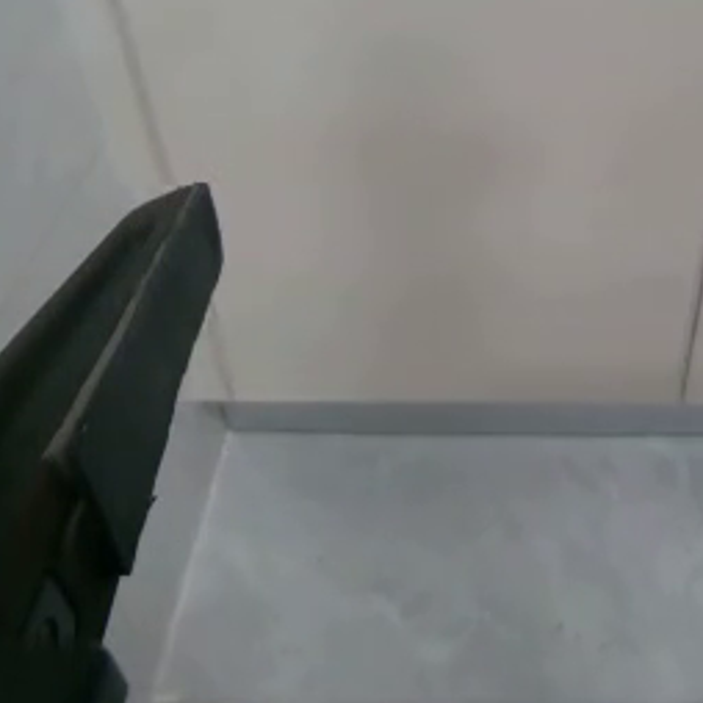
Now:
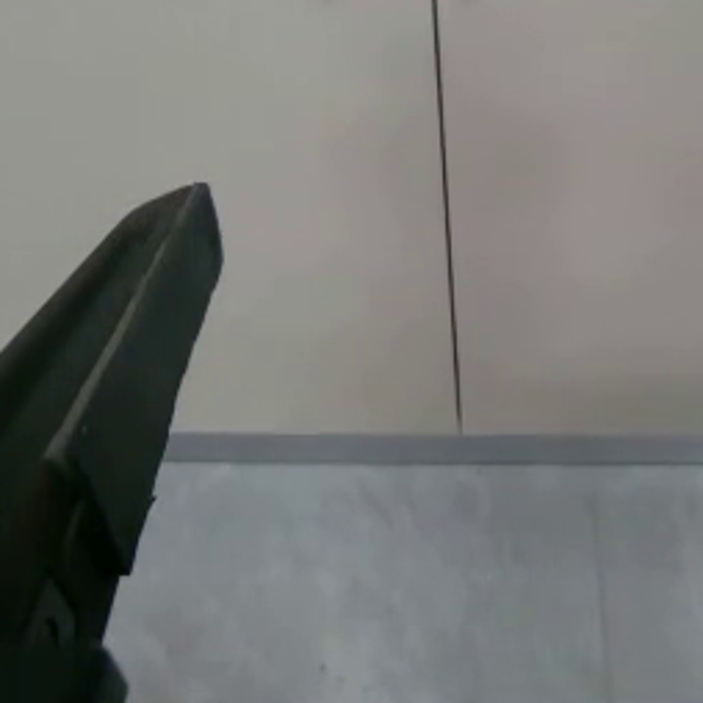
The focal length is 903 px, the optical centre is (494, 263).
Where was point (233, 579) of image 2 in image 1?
[459, 547]
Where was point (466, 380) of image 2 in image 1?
[700, 346]
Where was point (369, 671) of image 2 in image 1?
[611, 629]
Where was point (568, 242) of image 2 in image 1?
out of view
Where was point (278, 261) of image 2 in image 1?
[548, 229]
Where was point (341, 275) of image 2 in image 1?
[607, 242]
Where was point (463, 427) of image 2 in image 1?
[686, 394]
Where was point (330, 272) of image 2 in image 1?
[597, 239]
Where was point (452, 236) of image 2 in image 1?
out of view
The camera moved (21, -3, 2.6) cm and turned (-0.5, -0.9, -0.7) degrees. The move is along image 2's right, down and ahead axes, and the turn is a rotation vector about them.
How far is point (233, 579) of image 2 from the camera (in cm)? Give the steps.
Match in image 1: (459, 547)
Lens distortion: small
Without the rotation = (459, 547) rotated by (0.5, 0.9, 0.7) degrees = (470, 538)
Shift in x = 470 - 233 = 237 px
Pixels from centre = 470 - 494 = -24 px
Depth = (focal length × move right - pixels from centre × move ahead) / shift = (903 × 21 - (-24) × 2.6) / 237 = (18963 - (-62.4)) / 237 = 19025.4 / 237 = 80.3 cm
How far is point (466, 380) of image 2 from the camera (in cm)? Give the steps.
Match in image 1: (700, 346)
Lens distortion: small
Without the rotation = (700, 346) rotated by (0.5, 0.9, 0.7) degrees = (714, 341)
Shift in x = 714 - 466 = 248 px
Pixels from centre = 714 - 494 = 220 px
Depth = (focal length × move right - pixels from centre × move ahead) / shift = (903 × 21 - 220 × 2.6) / 248 = (18963 - 572) / 248 = 18391 / 248 = 74.2 cm
